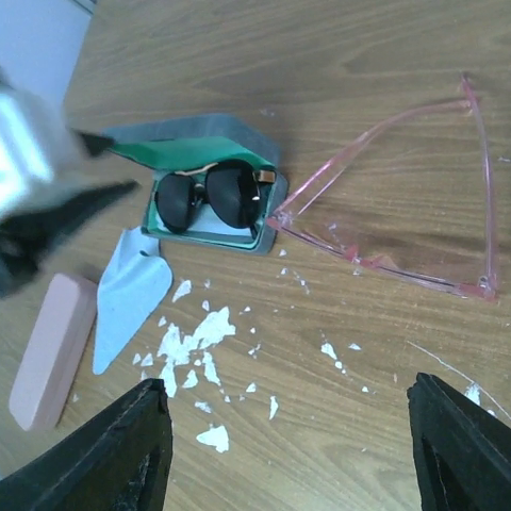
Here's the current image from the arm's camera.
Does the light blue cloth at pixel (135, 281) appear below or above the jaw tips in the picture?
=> Above
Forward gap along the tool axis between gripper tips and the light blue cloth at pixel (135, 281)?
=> ~28.8 centimetres
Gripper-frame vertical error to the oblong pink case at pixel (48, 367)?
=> 21.9 centimetres down
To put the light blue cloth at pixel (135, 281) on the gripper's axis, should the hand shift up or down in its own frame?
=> Down
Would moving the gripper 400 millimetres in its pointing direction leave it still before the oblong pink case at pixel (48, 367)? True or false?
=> False
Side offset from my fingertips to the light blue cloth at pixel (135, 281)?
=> 15.2 centimetres to the left
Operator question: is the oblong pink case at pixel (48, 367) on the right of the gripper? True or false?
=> False
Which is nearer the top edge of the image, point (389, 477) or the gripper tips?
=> The gripper tips
